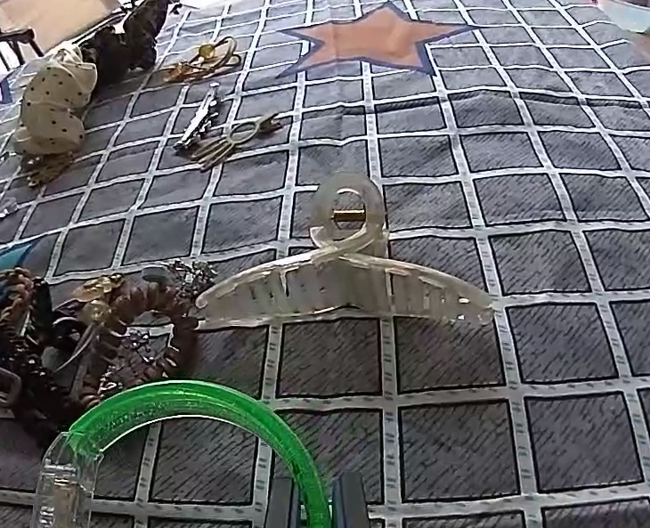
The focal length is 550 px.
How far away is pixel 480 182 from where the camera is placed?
253mm

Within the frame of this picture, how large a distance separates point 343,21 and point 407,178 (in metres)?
0.234

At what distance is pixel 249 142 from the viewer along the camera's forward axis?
1.024 ft

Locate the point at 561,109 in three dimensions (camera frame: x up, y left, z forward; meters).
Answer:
(0.094, -0.136, 0.290)

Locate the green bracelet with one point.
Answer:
[183,405]

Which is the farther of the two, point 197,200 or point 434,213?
point 197,200

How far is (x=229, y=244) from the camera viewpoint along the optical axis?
0.252 m

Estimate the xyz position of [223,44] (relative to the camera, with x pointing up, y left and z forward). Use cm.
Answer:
(18.8, 8.2, 43.3)

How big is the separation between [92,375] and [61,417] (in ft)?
0.069

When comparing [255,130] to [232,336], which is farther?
[255,130]

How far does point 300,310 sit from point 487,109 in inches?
6.69

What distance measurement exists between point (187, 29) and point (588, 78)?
1.195ft

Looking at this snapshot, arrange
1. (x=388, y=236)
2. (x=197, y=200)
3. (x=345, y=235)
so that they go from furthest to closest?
(x=197, y=200) > (x=388, y=236) > (x=345, y=235)

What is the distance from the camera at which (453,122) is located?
292mm

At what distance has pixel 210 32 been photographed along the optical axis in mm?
473

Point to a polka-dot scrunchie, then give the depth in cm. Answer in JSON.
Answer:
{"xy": [54, 107], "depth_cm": 34.5}

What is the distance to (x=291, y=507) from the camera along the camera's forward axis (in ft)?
0.332

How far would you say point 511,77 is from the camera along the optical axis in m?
0.321

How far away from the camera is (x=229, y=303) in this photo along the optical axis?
20.6 centimetres
